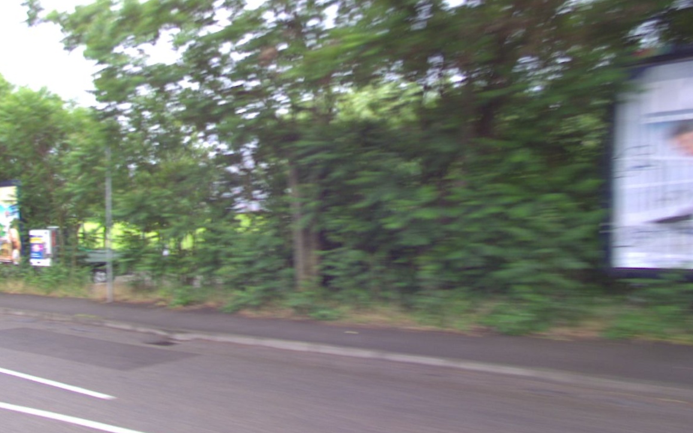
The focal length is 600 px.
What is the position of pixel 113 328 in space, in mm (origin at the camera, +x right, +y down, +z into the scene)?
(-4423, 2068, 10777)

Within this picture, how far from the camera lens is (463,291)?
409 inches

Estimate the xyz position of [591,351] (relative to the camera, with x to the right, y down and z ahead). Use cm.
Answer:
(294, 162, 783)

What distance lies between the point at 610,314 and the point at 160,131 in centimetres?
983

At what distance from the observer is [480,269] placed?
8886 millimetres

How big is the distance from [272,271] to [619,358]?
18.5 ft

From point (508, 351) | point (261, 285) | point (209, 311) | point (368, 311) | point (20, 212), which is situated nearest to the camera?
point (508, 351)

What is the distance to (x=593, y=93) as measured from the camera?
302 inches

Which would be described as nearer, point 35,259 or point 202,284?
point 202,284

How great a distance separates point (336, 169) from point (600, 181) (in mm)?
3748

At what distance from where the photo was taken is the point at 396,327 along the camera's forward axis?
9.36 meters

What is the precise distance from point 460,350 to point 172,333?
502cm

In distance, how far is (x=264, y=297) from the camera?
10.8 meters

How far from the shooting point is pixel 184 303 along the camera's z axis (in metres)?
12.0

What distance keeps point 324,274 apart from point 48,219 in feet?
36.2

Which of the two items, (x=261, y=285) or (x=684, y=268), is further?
(x=261, y=285)

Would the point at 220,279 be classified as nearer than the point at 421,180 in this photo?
No

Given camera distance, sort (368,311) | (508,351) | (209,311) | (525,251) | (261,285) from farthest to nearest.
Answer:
(209,311) > (261,285) > (368,311) > (525,251) > (508,351)

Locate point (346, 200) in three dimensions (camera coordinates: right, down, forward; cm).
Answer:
(-2, -27, 1055)

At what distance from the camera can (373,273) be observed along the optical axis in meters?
11.9

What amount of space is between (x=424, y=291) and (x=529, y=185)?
2.33 meters

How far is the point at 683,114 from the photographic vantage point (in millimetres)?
8170

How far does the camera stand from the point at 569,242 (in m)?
8.87
